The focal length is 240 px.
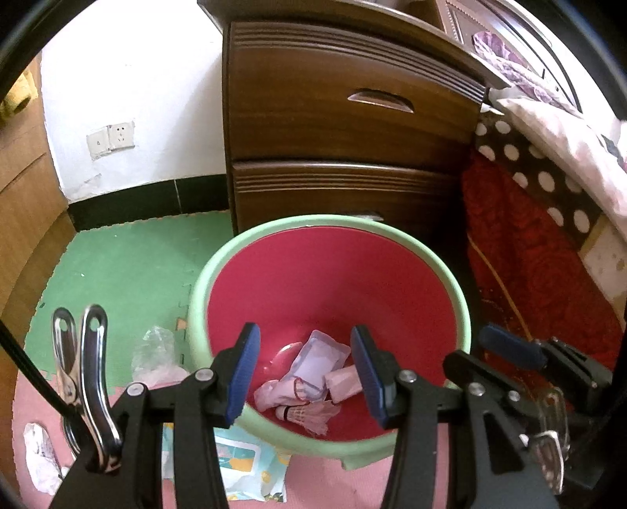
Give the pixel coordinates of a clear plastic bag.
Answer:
(157,356)

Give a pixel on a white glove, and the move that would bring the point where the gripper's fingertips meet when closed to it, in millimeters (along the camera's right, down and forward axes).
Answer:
(280, 390), offset (-31, 137, 175)

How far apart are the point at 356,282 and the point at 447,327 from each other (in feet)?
0.478

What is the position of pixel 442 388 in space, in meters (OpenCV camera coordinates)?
(0.051, 0.044, 0.069)

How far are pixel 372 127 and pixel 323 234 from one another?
16.3 centimetres

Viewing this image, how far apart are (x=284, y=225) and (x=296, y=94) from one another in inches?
6.23

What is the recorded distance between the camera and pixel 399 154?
307mm

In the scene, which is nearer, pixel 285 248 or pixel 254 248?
pixel 254 248

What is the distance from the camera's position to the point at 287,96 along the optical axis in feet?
0.738

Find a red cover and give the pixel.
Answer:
(529, 255)

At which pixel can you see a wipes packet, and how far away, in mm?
(243,470), 240 mm

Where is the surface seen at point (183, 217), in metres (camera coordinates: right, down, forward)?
(-0.373, -0.156, 0.674)

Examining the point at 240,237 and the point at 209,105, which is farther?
the point at 209,105

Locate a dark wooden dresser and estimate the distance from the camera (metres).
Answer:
(345, 157), 0.301 metres

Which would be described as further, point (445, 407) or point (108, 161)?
point (108, 161)

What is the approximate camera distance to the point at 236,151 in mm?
266

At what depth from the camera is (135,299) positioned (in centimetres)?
45.2

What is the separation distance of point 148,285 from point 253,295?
1.208 ft

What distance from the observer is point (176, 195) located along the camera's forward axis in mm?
639

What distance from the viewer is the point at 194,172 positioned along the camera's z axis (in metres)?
0.606

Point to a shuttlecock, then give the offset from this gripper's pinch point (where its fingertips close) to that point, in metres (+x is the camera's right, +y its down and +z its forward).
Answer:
(310,413), offset (0.010, 0.168, 0.159)

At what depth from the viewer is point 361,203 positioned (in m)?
0.363

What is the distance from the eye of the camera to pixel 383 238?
26.6 centimetres
